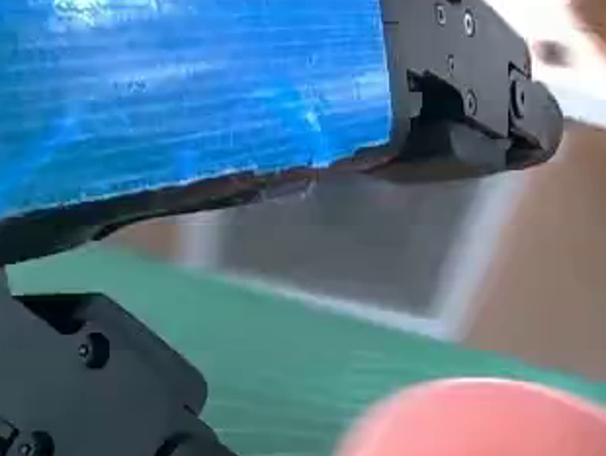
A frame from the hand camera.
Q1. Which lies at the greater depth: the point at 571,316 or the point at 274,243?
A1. Farther: the point at 571,316

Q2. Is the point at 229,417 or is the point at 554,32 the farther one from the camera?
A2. It would be the point at 554,32.

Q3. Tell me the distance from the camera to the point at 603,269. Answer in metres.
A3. I'd estimate 2.26 metres.

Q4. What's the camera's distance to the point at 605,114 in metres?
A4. Roughly 1.18 metres.

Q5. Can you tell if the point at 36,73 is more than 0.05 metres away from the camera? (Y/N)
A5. Y.

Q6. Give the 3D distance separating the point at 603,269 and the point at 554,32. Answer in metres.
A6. Around 1.01 metres.

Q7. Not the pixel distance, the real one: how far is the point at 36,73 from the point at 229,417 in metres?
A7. About 0.41 metres, straight-line.

